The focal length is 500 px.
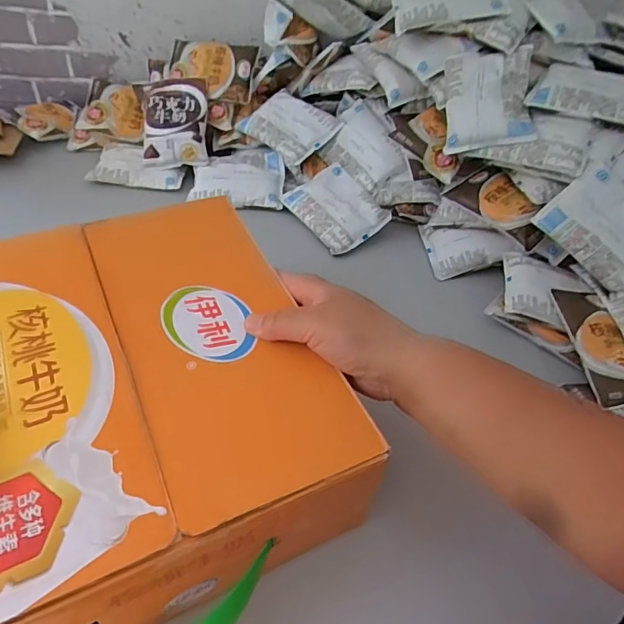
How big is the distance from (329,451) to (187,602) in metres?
0.132

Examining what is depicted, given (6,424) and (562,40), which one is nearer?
(6,424)

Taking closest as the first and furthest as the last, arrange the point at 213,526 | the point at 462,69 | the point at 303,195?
the point at 213,526, the point at 462,69, the point at 303,195

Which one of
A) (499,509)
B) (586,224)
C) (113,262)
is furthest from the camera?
(586,224)

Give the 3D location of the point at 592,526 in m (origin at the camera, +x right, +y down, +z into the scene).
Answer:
(0.156, 0.120, 0.280)

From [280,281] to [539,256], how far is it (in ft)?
1.074

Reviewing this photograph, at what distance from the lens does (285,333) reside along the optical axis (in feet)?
1.175

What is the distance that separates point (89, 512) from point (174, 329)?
0.141 meters

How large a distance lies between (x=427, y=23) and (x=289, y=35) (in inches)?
8.54

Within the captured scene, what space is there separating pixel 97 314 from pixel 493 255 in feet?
1.444

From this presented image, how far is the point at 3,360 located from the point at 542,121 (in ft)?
1.859

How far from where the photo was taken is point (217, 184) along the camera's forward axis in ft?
2.204

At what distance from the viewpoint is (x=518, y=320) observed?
1.713 ft

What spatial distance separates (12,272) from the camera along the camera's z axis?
0.403 metres

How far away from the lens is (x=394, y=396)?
35.0 centimetres

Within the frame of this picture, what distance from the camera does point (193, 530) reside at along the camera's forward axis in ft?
0.900

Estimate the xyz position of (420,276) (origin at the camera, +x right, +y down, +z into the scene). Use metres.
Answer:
(0.132, -0.043, 0.613)

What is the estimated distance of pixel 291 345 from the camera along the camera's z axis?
0.371 metres

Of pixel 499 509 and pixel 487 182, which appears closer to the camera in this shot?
pixel 499 509

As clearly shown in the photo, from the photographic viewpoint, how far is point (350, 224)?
62.5 cm

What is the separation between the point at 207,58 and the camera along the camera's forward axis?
27.78 inches

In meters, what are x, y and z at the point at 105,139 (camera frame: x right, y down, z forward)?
(-0.303, -0.253, 0.740)

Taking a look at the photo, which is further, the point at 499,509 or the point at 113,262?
the point at 113,262
